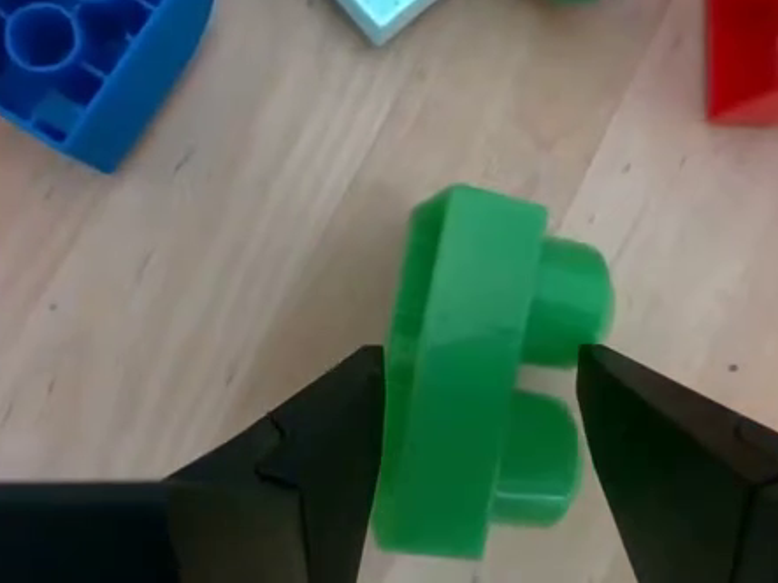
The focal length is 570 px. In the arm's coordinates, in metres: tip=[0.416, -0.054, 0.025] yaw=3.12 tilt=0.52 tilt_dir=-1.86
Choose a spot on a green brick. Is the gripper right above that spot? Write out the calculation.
Green brick: pixel (468, 364)
Going straight down, the gripper lands at: (481, 366)
Offset right in the picture ≈ -0.005 m
Offset up in the picture ≈ 0.001 m
Picture right, in the arm's axes = (cos(yaw), sin(yaw)) = (cos(3.12), sin(3.12)) = (-1.000, 0.022)
Picture up, in the arm's axes = (-sin(yaw), cos(yaw)) = (-0.022, -1.000)
Move = offset right × picture right + offset up × picture up = -0.005 × (-1.000, 0.022) + 0.001 × (-0.022, -1.000) = (0.005, -0.001) m
Goal = tip + move = (0.416, -0.054) + (0.005, -0.001) = (0.421, -0.055) m
Distance to move = √(0.005² + (-0.001)²) = 0.005 m
Lined up (within 0.02 m)? 0.005 < 0.02, so yes
